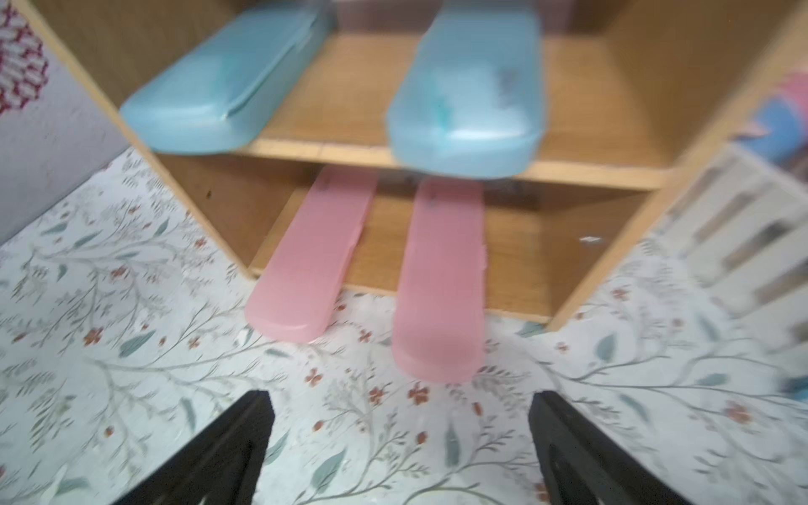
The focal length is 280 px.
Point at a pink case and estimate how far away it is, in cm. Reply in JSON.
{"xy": [290, 304], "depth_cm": 26.2}
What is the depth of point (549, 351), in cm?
26.0
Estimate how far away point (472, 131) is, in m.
0.127
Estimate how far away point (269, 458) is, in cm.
22.1
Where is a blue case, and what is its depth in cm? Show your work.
Position in the image: (467, 112)
Opposite edges: (399, 89), (543, 89)
Size in pixels = 543 − 399 = 144 px
Real size ≈ 7.4 cm
Depth = focal length × real size / size in pixels = 280 × 7.4 / 144 = 14.4 cm
